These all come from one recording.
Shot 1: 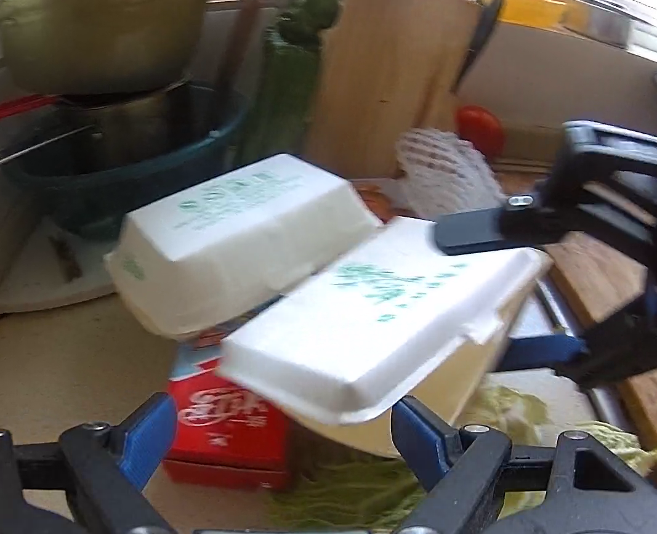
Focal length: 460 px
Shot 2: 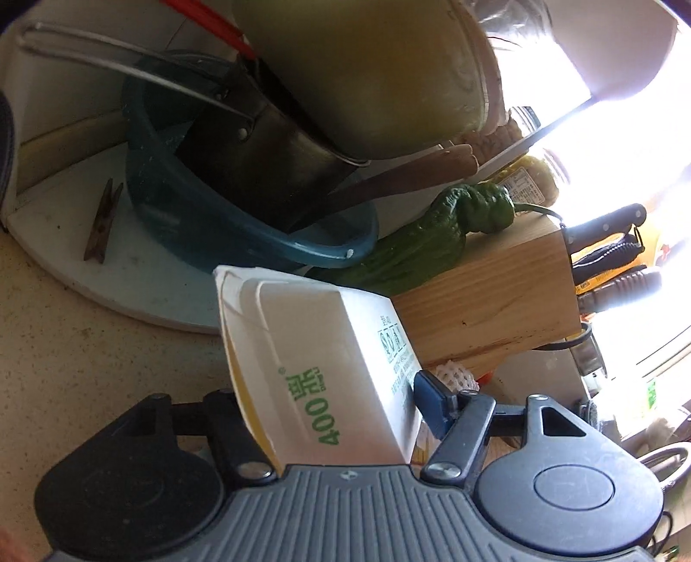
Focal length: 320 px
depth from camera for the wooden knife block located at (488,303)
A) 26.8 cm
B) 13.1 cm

A

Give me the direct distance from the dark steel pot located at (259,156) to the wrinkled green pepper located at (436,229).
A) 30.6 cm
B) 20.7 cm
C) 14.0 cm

C

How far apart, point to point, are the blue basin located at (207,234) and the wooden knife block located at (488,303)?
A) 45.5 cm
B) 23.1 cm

B

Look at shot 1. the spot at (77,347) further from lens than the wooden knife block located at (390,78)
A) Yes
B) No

B

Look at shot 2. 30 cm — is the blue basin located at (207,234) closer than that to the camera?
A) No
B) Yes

B

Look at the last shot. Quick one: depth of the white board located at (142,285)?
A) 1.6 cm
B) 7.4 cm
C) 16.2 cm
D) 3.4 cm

C

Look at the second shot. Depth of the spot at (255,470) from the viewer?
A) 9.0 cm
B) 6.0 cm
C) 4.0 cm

B

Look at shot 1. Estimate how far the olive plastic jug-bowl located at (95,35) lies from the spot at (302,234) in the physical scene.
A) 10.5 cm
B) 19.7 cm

B

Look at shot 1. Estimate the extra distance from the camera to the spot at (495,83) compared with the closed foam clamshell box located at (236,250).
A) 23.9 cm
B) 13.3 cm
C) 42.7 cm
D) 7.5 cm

A

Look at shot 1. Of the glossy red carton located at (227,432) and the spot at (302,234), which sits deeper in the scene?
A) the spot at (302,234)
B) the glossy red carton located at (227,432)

A

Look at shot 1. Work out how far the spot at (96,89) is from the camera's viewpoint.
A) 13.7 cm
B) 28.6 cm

B

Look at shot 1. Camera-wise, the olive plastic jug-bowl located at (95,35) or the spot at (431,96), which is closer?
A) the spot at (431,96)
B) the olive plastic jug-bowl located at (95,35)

B

